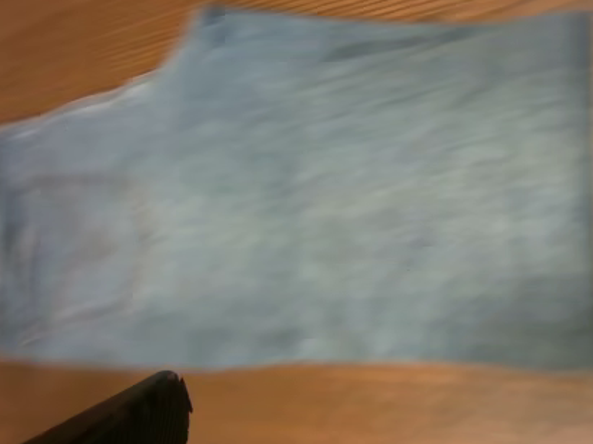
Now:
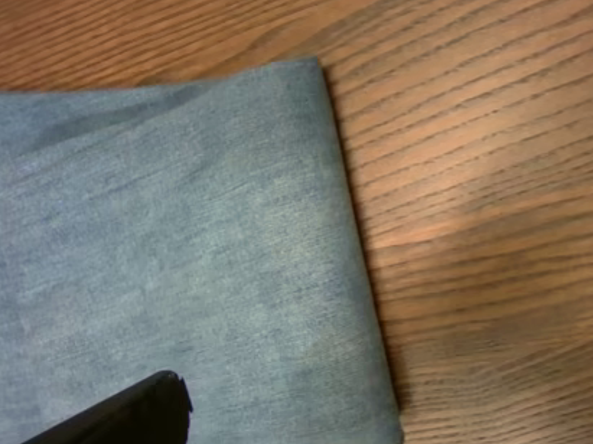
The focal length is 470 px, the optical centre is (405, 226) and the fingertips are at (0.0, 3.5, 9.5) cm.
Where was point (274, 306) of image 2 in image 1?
[520, 218]
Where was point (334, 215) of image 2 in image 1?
[589, 150]
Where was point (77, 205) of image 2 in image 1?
[362, 109]
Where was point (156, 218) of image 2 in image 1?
[427, 129]
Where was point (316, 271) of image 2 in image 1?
[565, 195]
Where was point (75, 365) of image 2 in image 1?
[326, 242]
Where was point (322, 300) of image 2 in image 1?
[565, 220]
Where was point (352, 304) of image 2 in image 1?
[588, 231]
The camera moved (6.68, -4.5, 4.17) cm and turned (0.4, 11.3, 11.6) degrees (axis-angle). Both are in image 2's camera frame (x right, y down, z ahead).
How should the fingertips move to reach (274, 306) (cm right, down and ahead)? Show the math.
Match in image 1: (520, 218)
Lens distortion: small
Without the rotation = (520, 218) rotated by (-0.4, -11.3, -11.6) degrees = (422, 208)
Disparity in x = 422 - 274 = 148 px
Pixels from centre = 422 - 405 = 17 px
Depth = (focal length * move right - pixels from centre * move ahead) / disparity = (470 * 6.68 - 17 * 4.17) / 148 = (3139.6 - 70.89) / 148 = 3068.71 / 148 = 20.7 cm
Right of the camera = (x - centre x) * depth / focal length = (274 - 405) * 20.7 / 470 = -5.8 cm
Down from the camera = (y - centre y) * depth / focal length = (306 - 226) * 20.7 / 470 = 3.5 cm
From the fingertips = (right, down, depth) - fingertips = (-5.8, 3.5, 20.7) - (0.0, 3.5, 9.5) = (-5.8, 0.0, 11.2) cm
Would the fingertips close on that exact spot? no
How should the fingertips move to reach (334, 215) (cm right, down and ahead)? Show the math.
Match in image 1: (589, 150)
Lens distortion: small
Without the rotation = (589, 150) rotated by (-0.4, -11.3, -11.6) degrees = (472, 133)
Disparity in x = 472 - 334 = 138 px
Pixels from centre = 472 - 405 = 67 px
Depth = (focal length * move right - pixels from centre * move ahead) / disparity = (470 * 6.68 - 67 * 4.17) / 138 = (3139.6 - 279.39) / 138 = 2860.21 / 138 = 20.7 cm
Right of the camera = (x - centre x) * depth / focal length = (334 - 405) * 20.7 / 470 = -3.1 cm
Down from the camera = (y - centre y) * depth / focal length = (215 - 226) * 20.7 / 470 = -0.5 cm
From the fingertips = (right, down, depth) - fingertips = (-3.1, -0.5, 20.7) - (0.0, 3.5, 9.5) = (-3.1, -4.0, 11.2) cm
Would the fingertips close on that exact spot? no
